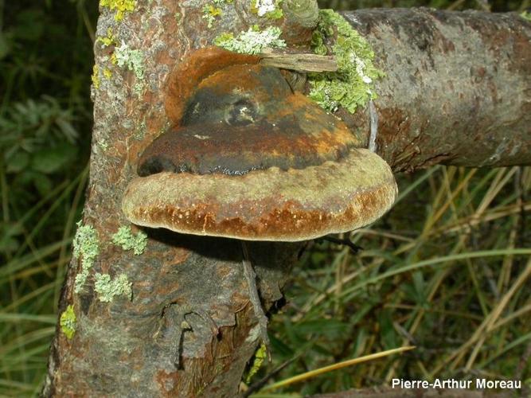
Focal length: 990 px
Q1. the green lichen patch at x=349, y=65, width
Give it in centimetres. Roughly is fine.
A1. Something like 3 cm.

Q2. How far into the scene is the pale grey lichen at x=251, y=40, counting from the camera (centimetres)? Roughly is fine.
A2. 39 cm, roughly.

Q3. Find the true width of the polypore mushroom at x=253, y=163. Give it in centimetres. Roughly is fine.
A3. It's about 10 cm across.

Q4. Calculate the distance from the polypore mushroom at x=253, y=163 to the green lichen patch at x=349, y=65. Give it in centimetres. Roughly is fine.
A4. roughly 10 cm

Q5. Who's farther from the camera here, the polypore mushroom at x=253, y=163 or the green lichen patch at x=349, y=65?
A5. the green lichen patch

